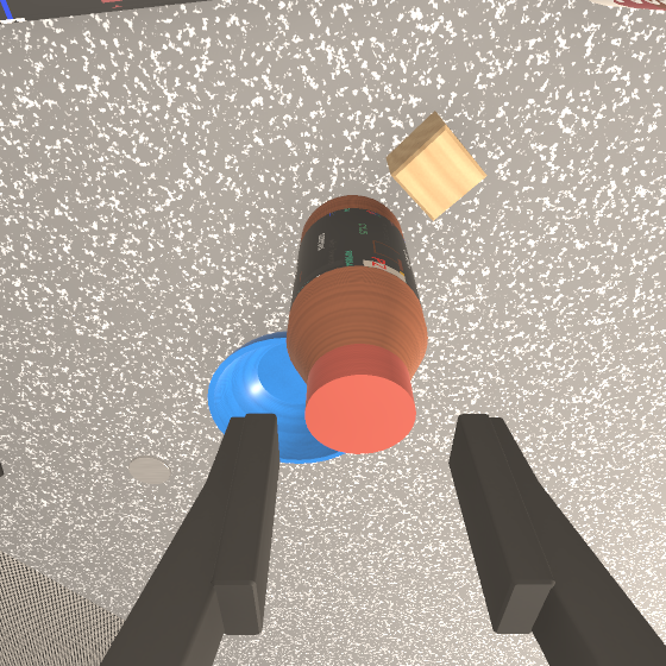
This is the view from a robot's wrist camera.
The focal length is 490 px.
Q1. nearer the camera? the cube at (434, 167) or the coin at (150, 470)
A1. The cube

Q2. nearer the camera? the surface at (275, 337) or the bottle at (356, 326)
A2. The bottle at (356, 326)

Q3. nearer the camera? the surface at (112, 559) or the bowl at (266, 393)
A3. The bowl at (266, 393)

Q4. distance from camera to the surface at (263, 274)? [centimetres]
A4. 22.8 centimetres

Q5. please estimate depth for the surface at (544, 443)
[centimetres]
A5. 29.3 centimetres

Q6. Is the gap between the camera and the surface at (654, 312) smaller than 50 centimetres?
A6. Yes

